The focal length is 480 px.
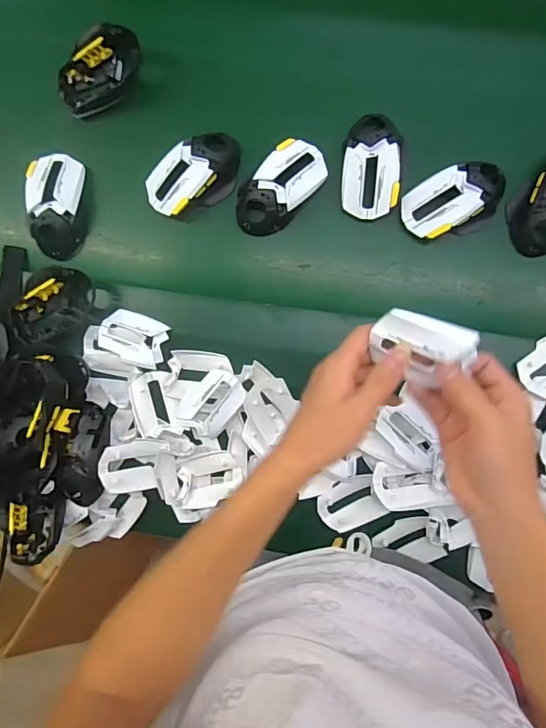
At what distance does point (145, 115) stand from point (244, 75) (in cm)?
12.4

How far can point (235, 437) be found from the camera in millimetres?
569

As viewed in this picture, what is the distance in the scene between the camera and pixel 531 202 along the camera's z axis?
0.529m

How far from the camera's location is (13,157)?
609mm

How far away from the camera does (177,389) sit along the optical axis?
1.888 ft

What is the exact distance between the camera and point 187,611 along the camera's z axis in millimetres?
344

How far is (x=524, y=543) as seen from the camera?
33.4 cm

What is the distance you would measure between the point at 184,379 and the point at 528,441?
367 mm

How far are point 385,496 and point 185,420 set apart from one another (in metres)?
0.241

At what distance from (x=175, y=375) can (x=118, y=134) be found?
297mm

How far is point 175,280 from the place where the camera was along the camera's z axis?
585mm

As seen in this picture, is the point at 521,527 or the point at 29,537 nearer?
the point at 521,527

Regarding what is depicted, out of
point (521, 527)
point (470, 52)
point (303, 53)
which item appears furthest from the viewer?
point (470, 52)

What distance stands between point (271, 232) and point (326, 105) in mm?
162

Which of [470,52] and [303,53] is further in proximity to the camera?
[470,52]

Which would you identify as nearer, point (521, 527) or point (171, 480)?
point (521, 527)

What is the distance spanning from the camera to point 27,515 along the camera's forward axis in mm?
586

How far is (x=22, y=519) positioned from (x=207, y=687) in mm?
328

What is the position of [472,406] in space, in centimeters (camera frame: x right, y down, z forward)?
(14.4, 3.1, 34.9)

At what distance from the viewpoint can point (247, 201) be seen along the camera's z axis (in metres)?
0.557

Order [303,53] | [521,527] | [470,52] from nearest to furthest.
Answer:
[521,527] < [303,53] < [470,52]

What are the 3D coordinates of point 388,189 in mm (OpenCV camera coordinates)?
(128, -194, 537)

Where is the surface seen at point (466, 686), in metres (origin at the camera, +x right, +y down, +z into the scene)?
(0.129, 0.215, 0.324)
